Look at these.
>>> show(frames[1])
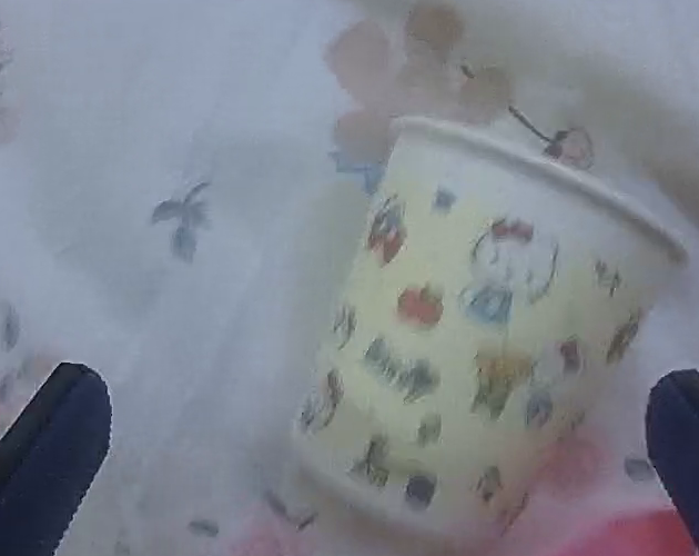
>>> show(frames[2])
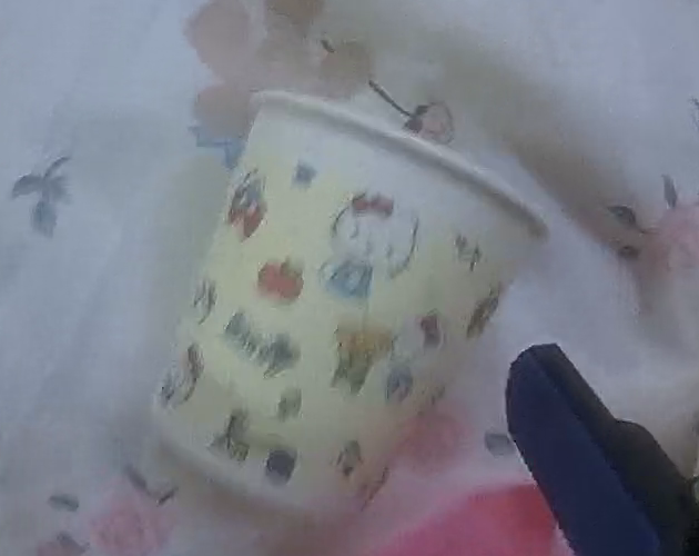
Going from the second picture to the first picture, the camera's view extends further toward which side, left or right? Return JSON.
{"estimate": "left"}

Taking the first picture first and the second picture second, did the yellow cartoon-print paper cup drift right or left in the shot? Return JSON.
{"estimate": "left"}

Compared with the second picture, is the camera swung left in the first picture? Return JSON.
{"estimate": "yes"}

